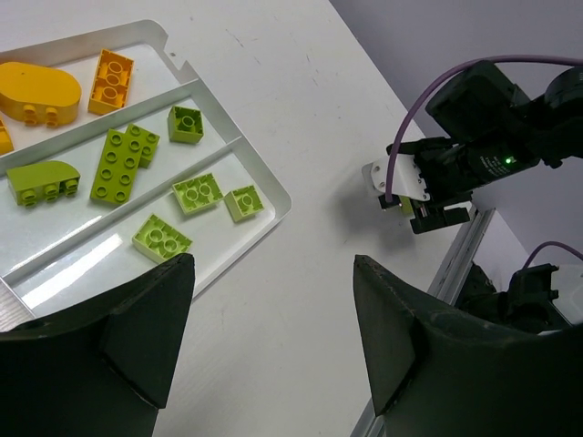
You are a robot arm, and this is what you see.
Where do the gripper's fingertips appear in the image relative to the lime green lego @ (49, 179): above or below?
Below
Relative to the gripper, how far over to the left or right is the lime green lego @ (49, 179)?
Left by 19 centimeters
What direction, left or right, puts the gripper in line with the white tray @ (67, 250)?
Left
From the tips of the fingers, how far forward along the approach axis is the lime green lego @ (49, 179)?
Approximately 13 centimeters
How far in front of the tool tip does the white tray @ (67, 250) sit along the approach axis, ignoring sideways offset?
Approximately 9 centimeters
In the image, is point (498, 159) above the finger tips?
Yes
